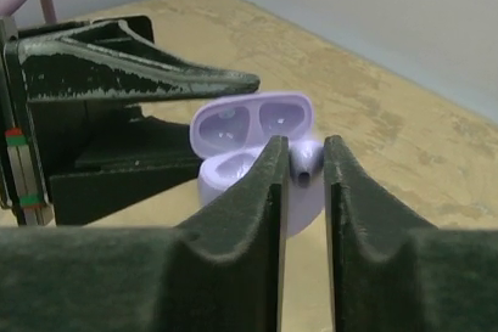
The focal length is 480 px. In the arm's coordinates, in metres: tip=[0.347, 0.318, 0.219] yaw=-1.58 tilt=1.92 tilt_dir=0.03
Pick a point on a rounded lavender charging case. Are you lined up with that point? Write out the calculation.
Rounded lavender charging case: pixel (233, 128)
Where the gripper would land if lowered vertically: (302, 179)
Error right in the image ≈ -0.025 m
Error up in the image ≈ 0.016 m
Image right, in the arm's axes = (cos(yaw), sin(yaw)) = (cos(-1.58), sin(-1.58)) = (-0.009, -1.000)
Image up, in the arm's axes = (-sin(yaw), cos(yaw)) = (1.000, -0.009)
Move = error right × image right + error up × image up = -0.025 × (-0.009, -1.000) + 0.016 × (1.000, -0.009) = (0.016, 0.025) m
Target = tip + move = (0.347, 0.318) + (0.016, 0.025) = (0.363, 0.343) m
Distance to move = √(0.016² + 0.025²) = 0.030 m
Lined up (within 0.02 m)? 0.030 ≥ 0.02, so no
